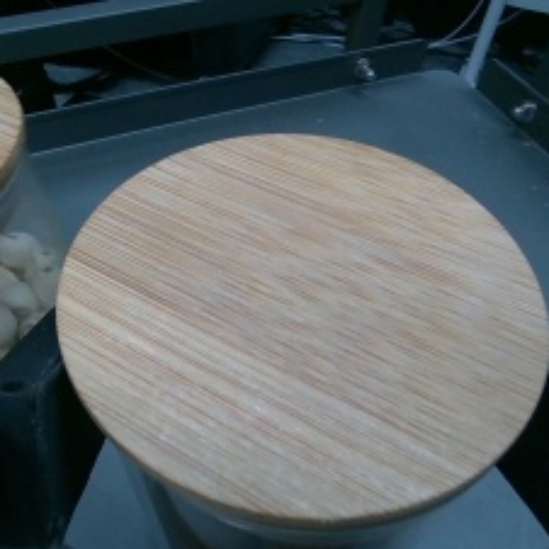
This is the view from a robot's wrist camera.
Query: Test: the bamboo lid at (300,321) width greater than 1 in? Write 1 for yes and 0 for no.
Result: 1
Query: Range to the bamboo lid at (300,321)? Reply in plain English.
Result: 2.6 in or so.
